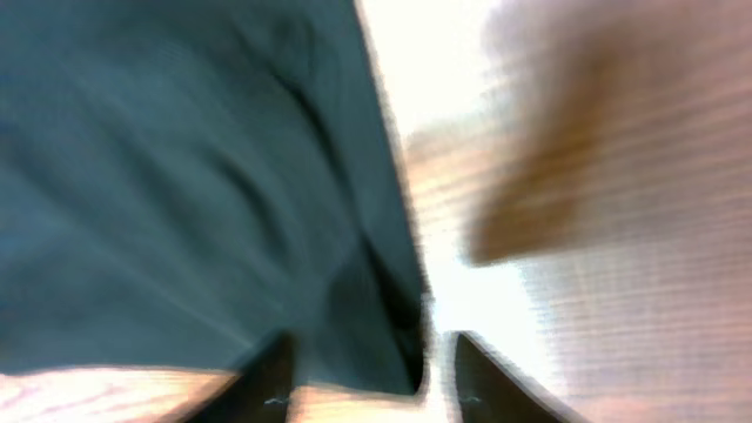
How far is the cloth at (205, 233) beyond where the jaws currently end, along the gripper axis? Approx. 4.7 centimeters
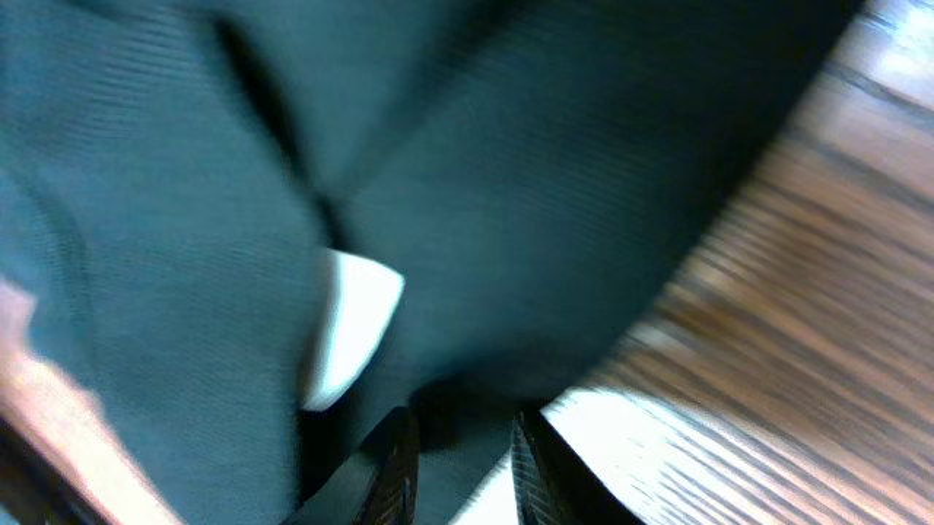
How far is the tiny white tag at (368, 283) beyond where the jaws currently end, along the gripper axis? Approx. 2.7 centimeters
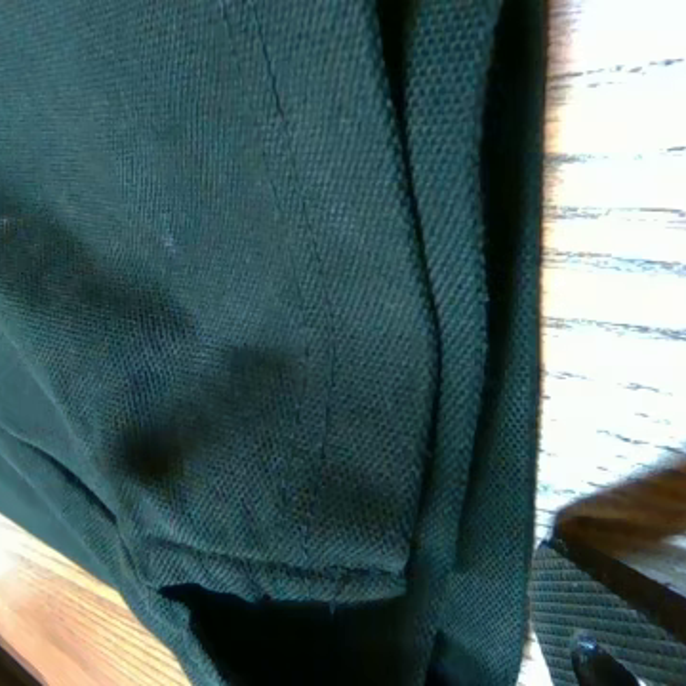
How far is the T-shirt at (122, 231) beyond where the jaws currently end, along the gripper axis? Approx. 3.5 centimeters
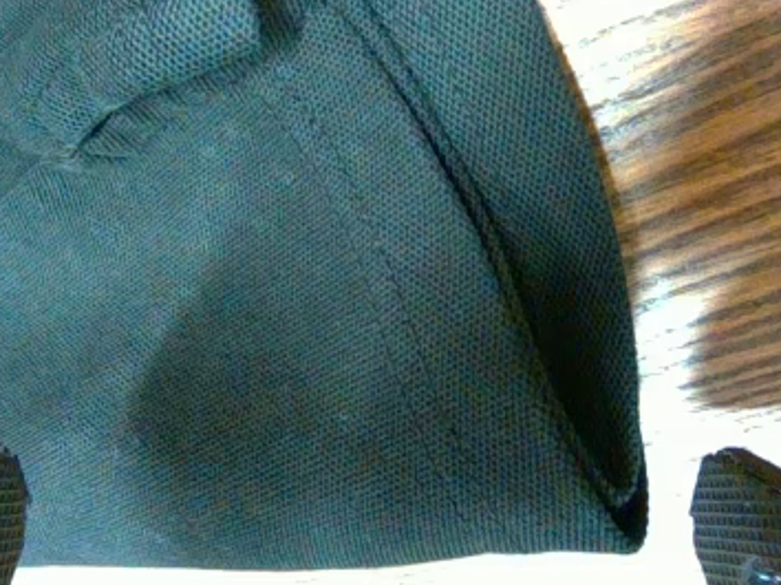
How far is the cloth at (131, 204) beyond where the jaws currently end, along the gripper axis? Approx. 4.5 centimeters
